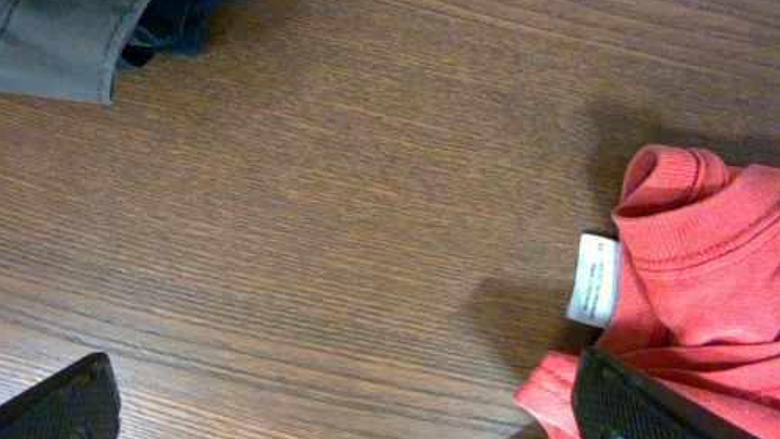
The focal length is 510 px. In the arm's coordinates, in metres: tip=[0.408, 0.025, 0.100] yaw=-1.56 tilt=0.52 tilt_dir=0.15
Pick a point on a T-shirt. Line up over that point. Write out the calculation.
T-shirt: at (729, 325)
Going straight down, the gripper lands at: (368, 300)
Gap right in the picture ≈ 0.122 m
Gap up in the picture ≈ -0.003 m
Picture right, in the arm's axes = (cos(yaw), sin(yaw)) = (cos(-1.56), sin(-1.56)) = (0.011, -1.000)
Picture up, in the arm's axes = (-sin(yaw), cos(yaw)) = (1.000, 0.011)
Move = gap right × picture right + gap up × picture up = 0.122 × (0.011, -1.000) + (-0.003) × (1.000, 0.011) = (-0.002, -0.122) m
Target = tip + move = (0.408, 0.025) + (-0.002, -0.122) = (0.406, -0.097) m
Distance to move = √((-0.002)² + (-0.122)²) = 0.122 m
Already lined up (within 0.02 m)? 0.122 ≥ 0.02, so no
